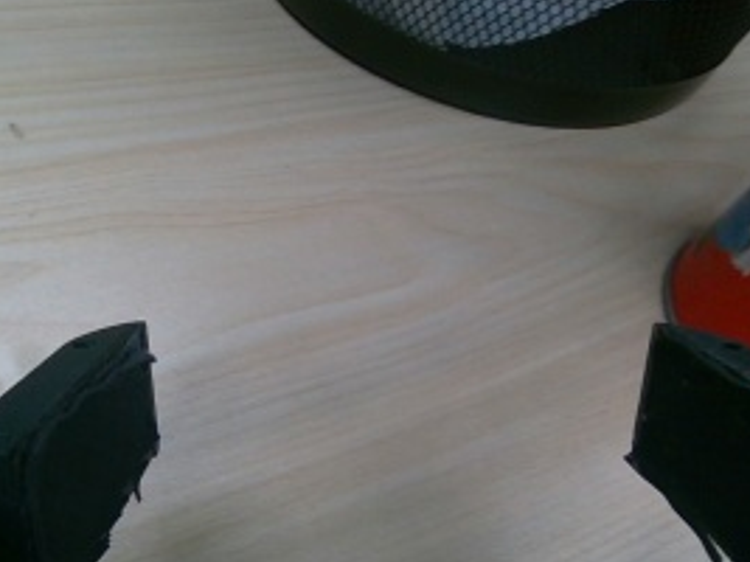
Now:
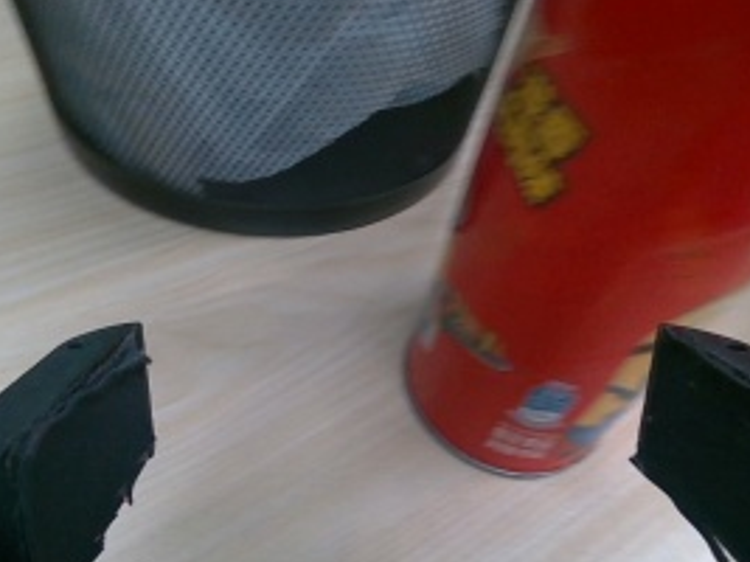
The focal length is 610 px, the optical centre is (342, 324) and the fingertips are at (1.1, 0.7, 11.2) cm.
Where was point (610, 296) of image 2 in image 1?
out of view
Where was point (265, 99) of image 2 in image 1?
out of view
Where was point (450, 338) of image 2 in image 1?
out of view
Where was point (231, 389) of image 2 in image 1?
[464, 284]
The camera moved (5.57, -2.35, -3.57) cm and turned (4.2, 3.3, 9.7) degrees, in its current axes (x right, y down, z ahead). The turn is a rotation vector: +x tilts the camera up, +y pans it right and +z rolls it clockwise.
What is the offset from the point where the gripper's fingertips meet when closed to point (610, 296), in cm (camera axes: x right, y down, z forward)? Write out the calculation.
Match in image 1: out of view, so can't triangulate
Depth ≈ 12.1 cm
Right of the camera = (x − centre x) × depth / focal length = (610 − 342) × 12.1 / 610 = 5.3 cm
Down from the camera = (y − centre y) × depth / focal length = (296 − 324) × 12.1 / 610 = -0.6 cm
Offset = (right, down, depth) − fingertips = (5.3, -0.6, 12.1) − (1.1, 0.7, 11.2) = (4.2, -1.3, 0.9) cm
Between the fingers? maybe
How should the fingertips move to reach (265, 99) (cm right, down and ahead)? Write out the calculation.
Match in image 1: out of view, so can't triangulate
Depth ≈ 18.6 cm
Right of the camera = (x − centre x) × depth / focal length = (265 − 342) × 18.6 / 610 = -2.3 cm
Down from the camera = (y − centre y) × depth / focal length = (99 − 324) × 18.6 / 610 = -6.9 cm
Offset = (right, down, depth) − fingertips = (-2.3, -6.9, 18.6) − (1.1, 0.7, 11.2) = (-3.4, -7.6, 7.4) cm
Between the fingers? no
